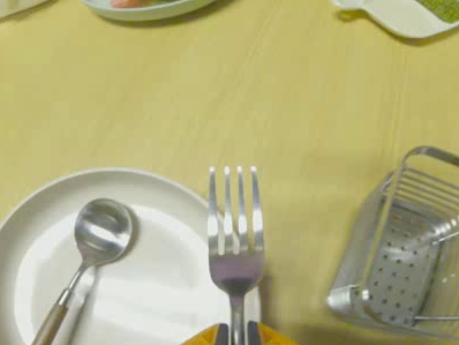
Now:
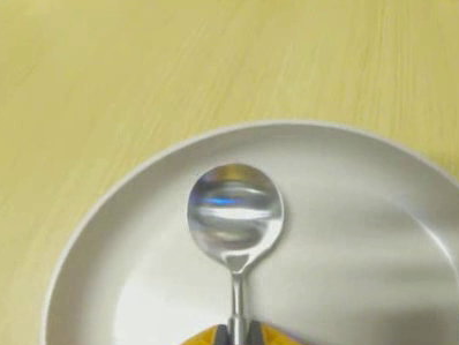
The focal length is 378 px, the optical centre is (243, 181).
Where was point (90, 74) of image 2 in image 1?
[22, 112]
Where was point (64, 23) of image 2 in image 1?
[9, 60]
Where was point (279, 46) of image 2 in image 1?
[156, 89]
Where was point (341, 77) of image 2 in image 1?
[196, 118]
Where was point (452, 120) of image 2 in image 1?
[283, 156]
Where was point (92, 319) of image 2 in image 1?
[9, 291]
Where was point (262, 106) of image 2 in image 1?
[129, 145]
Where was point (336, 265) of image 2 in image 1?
[150, 269]
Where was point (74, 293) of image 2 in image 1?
out of view
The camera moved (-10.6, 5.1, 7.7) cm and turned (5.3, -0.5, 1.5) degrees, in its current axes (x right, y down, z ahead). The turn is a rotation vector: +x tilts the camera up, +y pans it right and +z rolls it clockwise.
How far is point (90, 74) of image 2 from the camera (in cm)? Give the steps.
Match in image 1: (22, 112)
Lens distortion: too large to triangulate
Estimated depth ≈ 26.5 cm
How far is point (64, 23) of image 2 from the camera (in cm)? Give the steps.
Match in image 1: (9, 60)
Lens distortion: too large to triangulate
Estimated depth ≈ 30.7 cm
